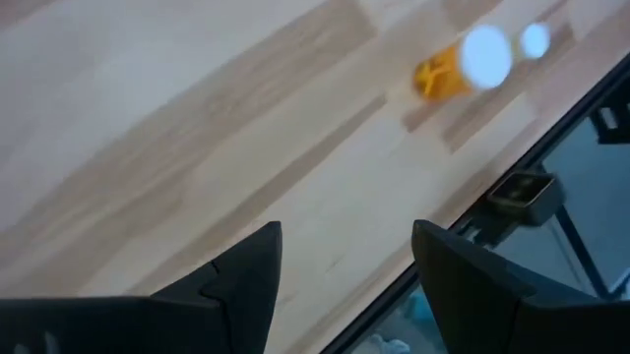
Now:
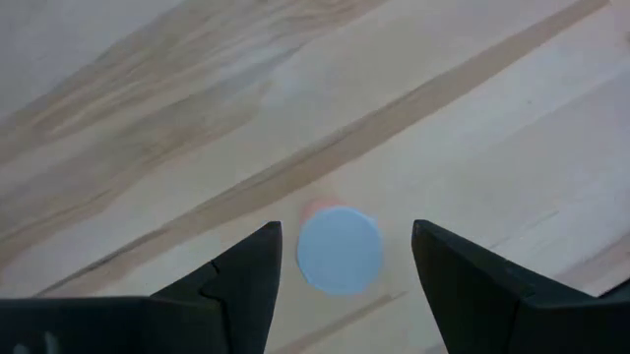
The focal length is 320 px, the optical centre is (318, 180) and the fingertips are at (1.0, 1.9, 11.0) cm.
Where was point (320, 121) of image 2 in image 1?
[228, 197]
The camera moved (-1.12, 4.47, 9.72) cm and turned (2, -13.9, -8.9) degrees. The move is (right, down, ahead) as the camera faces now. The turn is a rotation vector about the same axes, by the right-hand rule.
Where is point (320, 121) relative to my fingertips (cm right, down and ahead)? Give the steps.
Match in image 1: (228, 197)
Lens distortion: small
Corrected for the turn = (228, 197) rotated by (-2, 13.9, 8.9) degrees = (305, 200)
Parallax in y = 200 - 121 = 79 px
Pixels from centre = 200 - 180 = 20 px
Depth = (focal length * move down - pixels from centre * move ahead) / parallax = (320 * 4.47 - 20 * 9.72) / 79 = (1430.4 - 194.4) / 79 = 1236 / 79 = 15.6 cm
Right of the camera = (x - centre x) * depth / focal length = (320 - 318) * 15.6 / 320 = 0.1 cm
Down from the camera = (y - centre y) * depth / focal length = (121 - 180) * 15.6 / 320 = -2.9 cm
Offset = (right, down, depth) - fingertips = (0.1, -2.9, 15.6) - (1.0, 1.9, 11.0) = (-0.9, -4.8, 4.6) cm
Would the fingertips close on that exact spot? no
